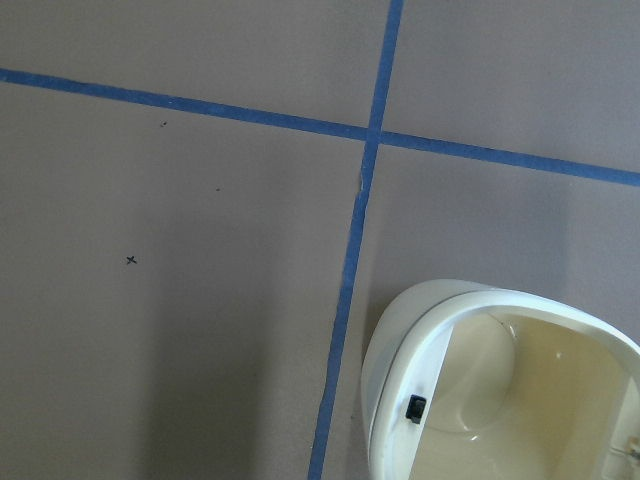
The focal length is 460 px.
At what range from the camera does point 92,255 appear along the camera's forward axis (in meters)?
0.358

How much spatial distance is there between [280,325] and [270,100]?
6.84 inches

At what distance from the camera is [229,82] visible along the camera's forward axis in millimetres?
356

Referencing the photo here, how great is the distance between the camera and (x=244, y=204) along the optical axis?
0.357 m

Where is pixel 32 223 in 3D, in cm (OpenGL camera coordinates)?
(-22.4, 1.2, -35.7)

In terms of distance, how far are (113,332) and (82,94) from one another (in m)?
0.186

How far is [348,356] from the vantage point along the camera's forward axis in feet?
1.173

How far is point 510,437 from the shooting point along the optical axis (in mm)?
334

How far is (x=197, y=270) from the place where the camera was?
0.358 meters

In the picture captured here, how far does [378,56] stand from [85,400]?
350 mm

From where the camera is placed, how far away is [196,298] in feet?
1.174

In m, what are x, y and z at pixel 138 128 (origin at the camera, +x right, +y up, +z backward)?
(-0.141, 0.085, -0.357)

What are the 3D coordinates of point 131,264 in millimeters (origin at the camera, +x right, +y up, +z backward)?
(-147, -20, -358)

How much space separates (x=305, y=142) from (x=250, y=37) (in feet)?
0.300

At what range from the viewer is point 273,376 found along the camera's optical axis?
1.174 feet

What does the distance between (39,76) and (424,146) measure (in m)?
0.303

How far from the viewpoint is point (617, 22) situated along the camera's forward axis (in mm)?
356

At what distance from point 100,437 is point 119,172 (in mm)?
206
